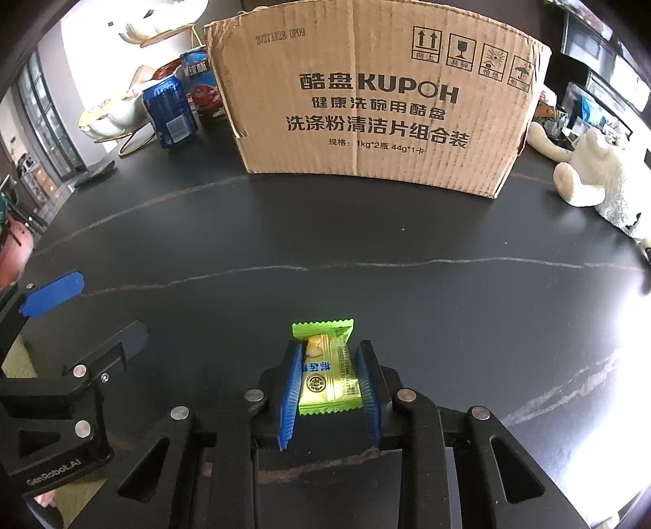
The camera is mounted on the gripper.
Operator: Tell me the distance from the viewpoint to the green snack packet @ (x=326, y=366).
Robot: 116 millimetres
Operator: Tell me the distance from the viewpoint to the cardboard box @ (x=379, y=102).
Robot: 134 millimetres
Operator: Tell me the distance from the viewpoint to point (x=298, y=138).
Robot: 173 millimetres
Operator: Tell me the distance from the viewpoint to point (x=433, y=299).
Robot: 146 millimetres
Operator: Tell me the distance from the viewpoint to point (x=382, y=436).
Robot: 64 millimetres
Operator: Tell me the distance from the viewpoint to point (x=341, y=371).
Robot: 114 millimetres
